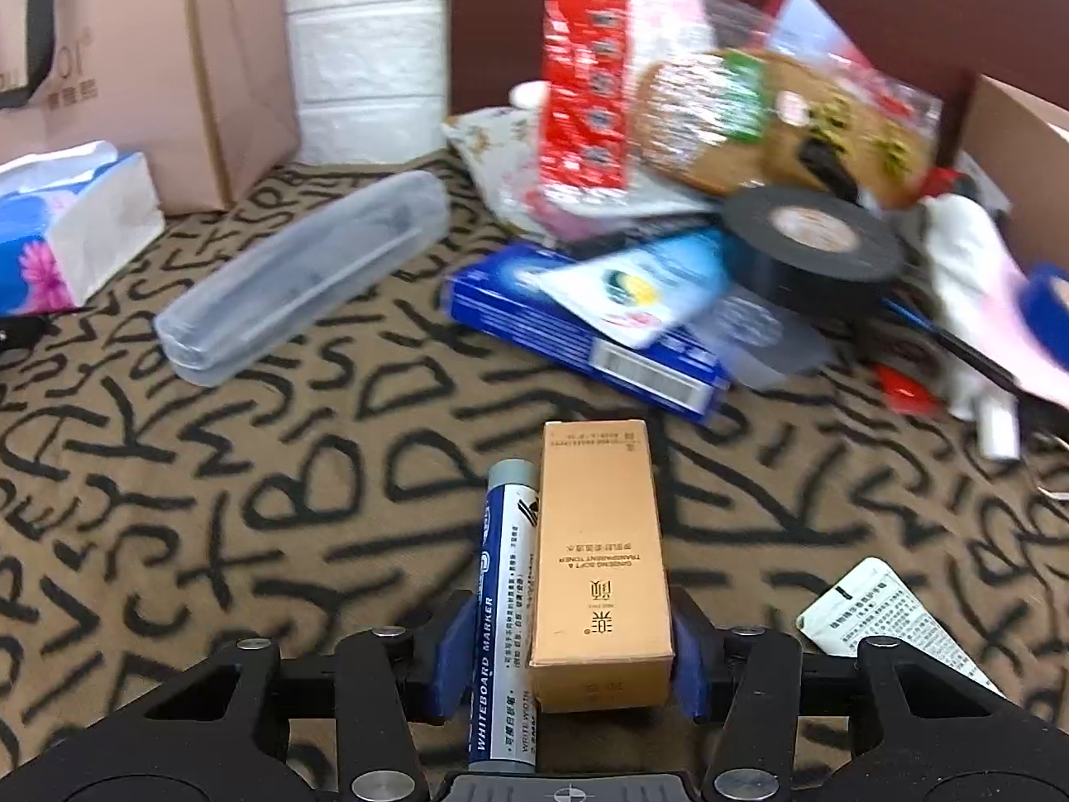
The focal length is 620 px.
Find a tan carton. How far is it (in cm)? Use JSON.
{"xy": [599, 559], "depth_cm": 13.6}
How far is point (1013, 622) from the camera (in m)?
0.167
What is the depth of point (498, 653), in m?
0.130
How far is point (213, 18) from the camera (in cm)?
25.4
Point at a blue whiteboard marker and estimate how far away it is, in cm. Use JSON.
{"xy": [503, 624], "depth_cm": 13.4}
